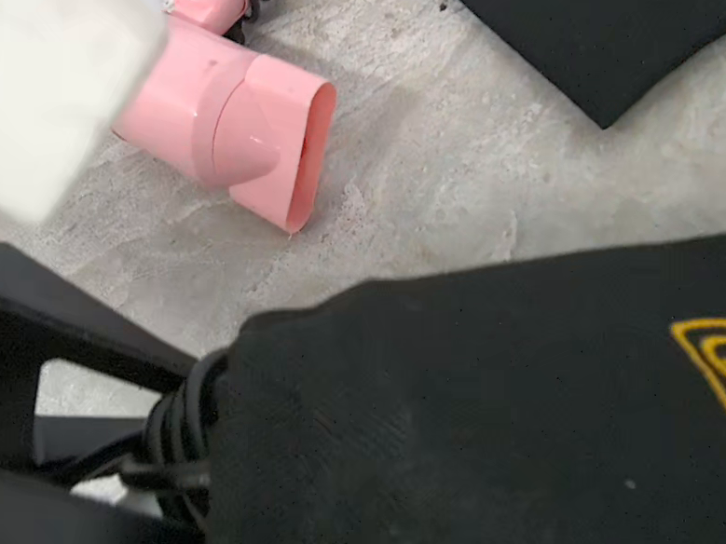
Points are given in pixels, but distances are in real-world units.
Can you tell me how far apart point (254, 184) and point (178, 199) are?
0.257ft

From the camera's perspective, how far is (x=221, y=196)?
355 mm

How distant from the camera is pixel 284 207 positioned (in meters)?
0.30

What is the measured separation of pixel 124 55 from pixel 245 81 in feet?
0.84

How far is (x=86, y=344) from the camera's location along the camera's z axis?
13.3 centimetres

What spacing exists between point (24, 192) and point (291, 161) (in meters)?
0.25

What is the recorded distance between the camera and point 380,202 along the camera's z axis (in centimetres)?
32.8

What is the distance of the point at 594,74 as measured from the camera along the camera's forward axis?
320 mm

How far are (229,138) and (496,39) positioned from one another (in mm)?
151

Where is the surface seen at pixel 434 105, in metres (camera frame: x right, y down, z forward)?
(0.033, -0.079, 0.346)

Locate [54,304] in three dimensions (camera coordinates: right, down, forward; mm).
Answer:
(-71, 7, 134)

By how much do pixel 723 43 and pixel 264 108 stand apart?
20.8 cm

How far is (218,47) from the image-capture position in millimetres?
317

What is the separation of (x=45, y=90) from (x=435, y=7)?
343 millimetres

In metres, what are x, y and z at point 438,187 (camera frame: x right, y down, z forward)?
(0.034, -0.038, 0.323)

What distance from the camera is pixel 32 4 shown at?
2.26 inches

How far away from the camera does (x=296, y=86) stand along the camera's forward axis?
0.975ft

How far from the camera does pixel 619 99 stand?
1.015 ft
